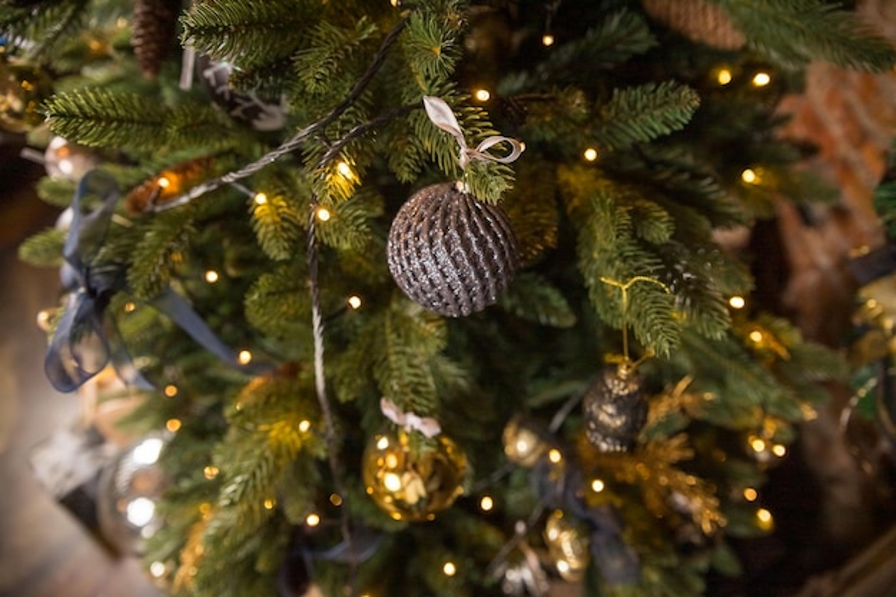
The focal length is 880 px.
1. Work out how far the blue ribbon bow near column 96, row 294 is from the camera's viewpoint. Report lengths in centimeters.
around 65.5 cm
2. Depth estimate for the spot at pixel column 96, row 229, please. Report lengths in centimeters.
around 66.0 cm
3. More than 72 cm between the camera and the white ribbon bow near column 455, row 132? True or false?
false
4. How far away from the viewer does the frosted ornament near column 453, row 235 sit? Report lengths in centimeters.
around 50.6 cm
